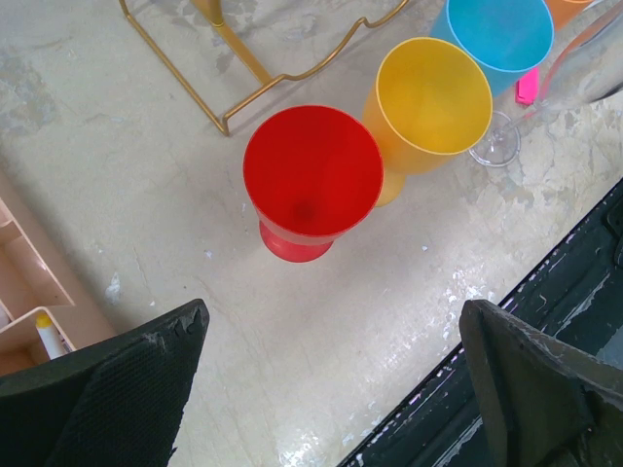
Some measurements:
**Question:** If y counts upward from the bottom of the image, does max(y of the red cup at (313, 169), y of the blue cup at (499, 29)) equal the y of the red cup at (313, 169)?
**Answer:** no

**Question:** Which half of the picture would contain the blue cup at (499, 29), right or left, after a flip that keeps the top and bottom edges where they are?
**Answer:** left

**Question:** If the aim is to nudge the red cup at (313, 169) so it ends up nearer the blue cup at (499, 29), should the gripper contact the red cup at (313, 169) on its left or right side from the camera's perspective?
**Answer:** left

